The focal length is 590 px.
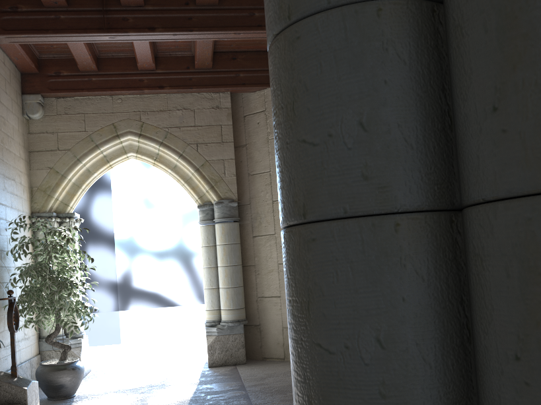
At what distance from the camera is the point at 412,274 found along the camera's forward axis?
61cm

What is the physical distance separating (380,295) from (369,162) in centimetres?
14

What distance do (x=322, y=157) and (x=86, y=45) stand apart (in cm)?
533

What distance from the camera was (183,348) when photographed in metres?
7.76

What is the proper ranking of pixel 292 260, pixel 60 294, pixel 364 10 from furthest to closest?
1. pixel 60 294
2. pixel 292 260
3. pixel 364 10

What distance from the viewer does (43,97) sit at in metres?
6.15

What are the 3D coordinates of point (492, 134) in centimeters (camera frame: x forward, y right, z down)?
(56, 21, -6)

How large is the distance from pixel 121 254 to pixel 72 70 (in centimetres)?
274

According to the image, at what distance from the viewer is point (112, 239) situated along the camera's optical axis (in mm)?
7919

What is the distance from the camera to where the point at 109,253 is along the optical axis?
789cm

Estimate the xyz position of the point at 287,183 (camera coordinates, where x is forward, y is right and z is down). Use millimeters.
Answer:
(700, 20, -23)

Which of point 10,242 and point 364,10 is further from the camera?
point 10,242

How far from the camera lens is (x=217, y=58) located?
249 inches

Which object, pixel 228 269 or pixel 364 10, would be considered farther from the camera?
pixel 228 269

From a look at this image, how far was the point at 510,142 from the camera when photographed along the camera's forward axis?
1.77 ft

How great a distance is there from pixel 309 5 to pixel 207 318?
588 cm

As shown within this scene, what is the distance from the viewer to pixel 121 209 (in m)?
7.98

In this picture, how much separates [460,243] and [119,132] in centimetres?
594

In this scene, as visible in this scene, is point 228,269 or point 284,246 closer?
point 284,246

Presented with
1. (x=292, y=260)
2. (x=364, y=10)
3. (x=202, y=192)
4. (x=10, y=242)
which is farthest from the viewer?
(x=202, y=192)

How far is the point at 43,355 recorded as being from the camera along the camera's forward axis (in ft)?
19.1

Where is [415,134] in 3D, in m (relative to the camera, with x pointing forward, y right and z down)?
(0.63, 0.15, -0.07)

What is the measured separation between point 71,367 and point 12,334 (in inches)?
39.2
